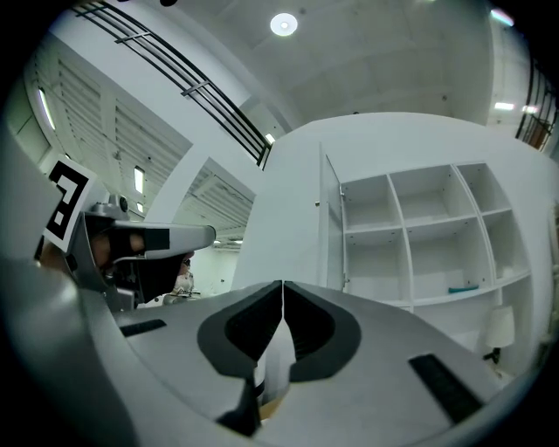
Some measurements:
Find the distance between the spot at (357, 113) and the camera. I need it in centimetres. 303 cm.
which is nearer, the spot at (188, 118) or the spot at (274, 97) The spot at (188, 118).
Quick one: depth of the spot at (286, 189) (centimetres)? 144 cm.
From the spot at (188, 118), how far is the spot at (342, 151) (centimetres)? 171 cm.
